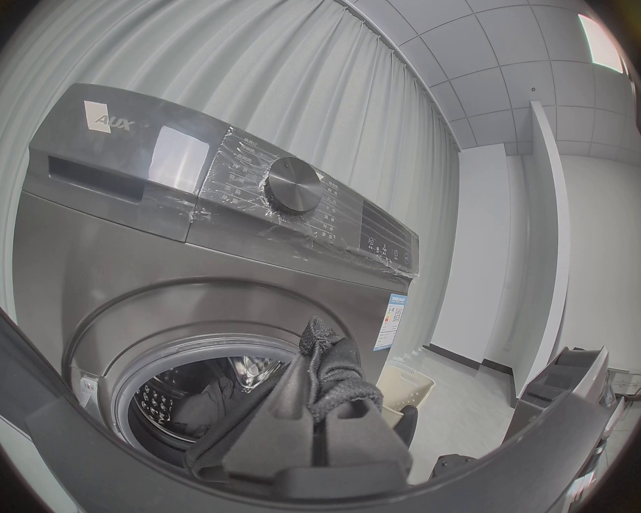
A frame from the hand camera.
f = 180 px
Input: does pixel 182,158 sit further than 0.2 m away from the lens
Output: no
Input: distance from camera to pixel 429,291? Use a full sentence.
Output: From the lens, pixel 429,291 is about 1.72 m away.
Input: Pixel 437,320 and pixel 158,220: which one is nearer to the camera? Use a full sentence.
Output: Between pixel 437,320 and pixel 158,220, the one closer to the camera is pixel 158,220.
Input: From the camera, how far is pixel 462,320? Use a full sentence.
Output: From the viewpoint of this photo, pixel 462,320 is 1.81 m away.
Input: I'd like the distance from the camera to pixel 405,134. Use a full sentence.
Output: Relative to the camera, pixel 405,134 sits at a depth of 1.23 m.
